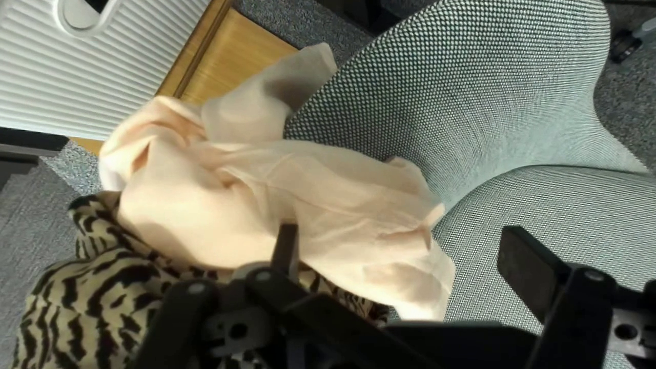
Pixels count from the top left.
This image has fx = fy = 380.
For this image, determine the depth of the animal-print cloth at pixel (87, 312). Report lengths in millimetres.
141

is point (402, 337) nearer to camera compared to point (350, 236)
yes

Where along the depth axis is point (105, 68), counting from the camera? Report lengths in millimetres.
297

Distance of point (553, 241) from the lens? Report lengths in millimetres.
482

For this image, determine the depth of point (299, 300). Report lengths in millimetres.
98

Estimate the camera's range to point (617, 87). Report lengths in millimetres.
946

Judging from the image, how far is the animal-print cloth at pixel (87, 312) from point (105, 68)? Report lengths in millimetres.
227

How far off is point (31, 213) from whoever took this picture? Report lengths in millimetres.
1188

